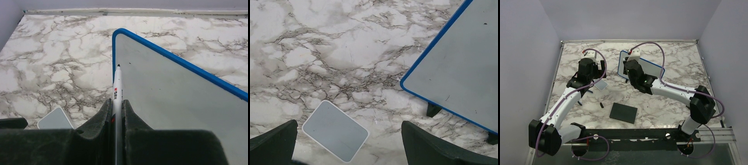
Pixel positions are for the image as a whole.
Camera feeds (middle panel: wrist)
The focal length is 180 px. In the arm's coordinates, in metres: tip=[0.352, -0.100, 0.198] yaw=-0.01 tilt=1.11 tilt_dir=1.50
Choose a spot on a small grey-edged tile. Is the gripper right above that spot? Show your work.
Small grey-edged tile: pixel (335, 131)
Spot straight below the gripper: (342, 134)
Offset right in the picture ≈ -0.012 m
Offset up in the picture ≈ 0.007 m
Picture right, in the arm's axes = (cos(yaw), sin(yaw)) = (cos(-0.01), sin(-0.01)) = (1.000, -0.010)
Picture up, in the arm's axes = (-sin(yaw), cos(yaw)) = (0.010, 1.000)
Move = offset right × picture right + offset up × picture up = -0.012 × (1.000, -0.010) + 0.007 × (0.010, 1.000) = (-0.012, 0.007) m
Target = tip + move = (0.352, -0.100) + (-0.012, 0.007) = (0.340, -0.093) m
Distance to move = √((-0.012)² + 0.007²) = 0.014 m
Lined up (within 0.02 m)? 0.014 < 0.02, so yes
